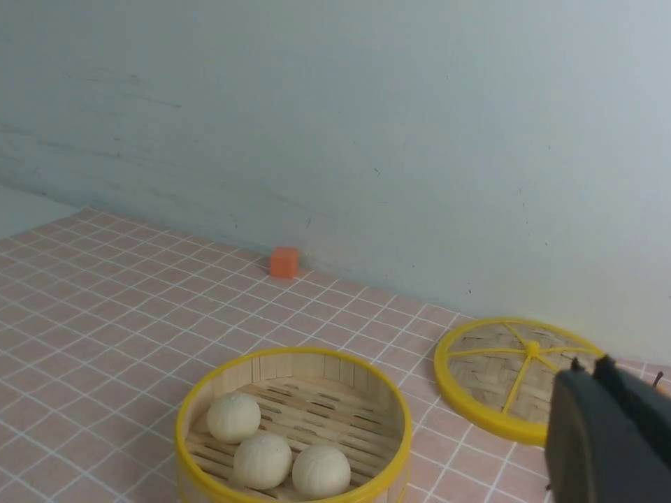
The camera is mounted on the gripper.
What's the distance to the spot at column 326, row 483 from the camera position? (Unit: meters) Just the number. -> 0.536
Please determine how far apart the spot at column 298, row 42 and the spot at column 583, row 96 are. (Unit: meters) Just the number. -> 0.384
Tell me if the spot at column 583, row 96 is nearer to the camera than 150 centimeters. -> yes
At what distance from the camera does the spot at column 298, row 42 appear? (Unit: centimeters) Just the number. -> 88.0
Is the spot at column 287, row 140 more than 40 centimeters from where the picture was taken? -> yes
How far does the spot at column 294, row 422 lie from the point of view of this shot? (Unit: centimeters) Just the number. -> 65.5
